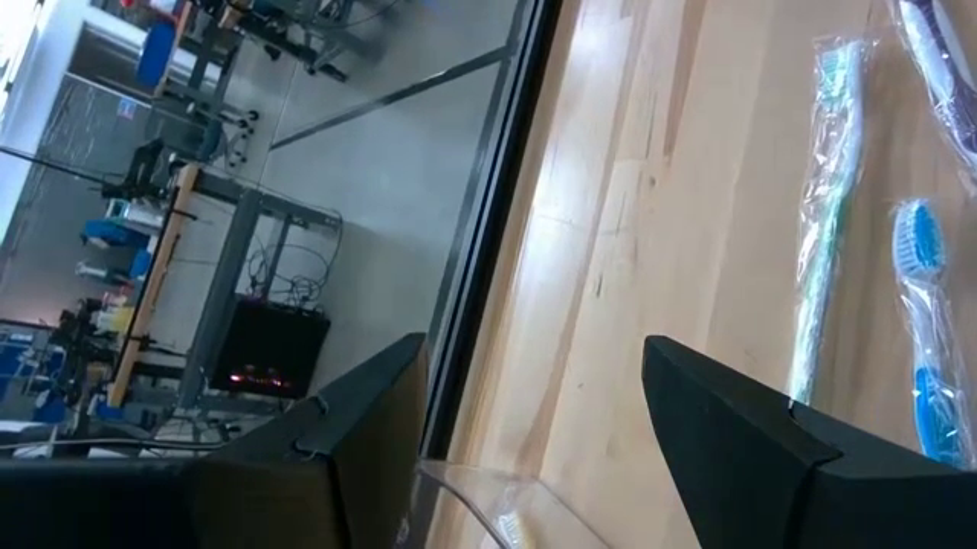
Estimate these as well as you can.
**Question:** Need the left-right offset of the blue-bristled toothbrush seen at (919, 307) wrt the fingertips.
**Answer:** 6.3 inches right

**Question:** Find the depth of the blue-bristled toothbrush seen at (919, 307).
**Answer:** 7.7 inches

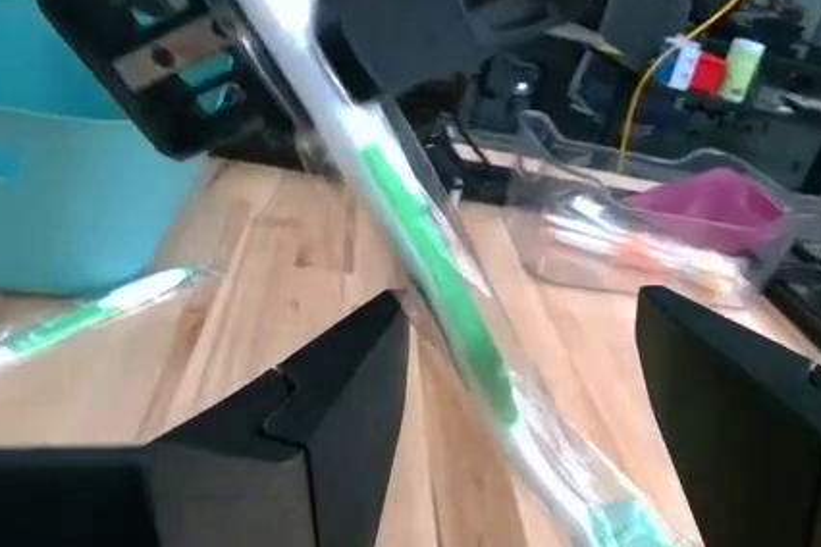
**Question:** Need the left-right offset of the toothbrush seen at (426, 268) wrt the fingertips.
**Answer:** 0.7 inches left

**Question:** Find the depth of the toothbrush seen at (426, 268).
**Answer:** 3.8 inches

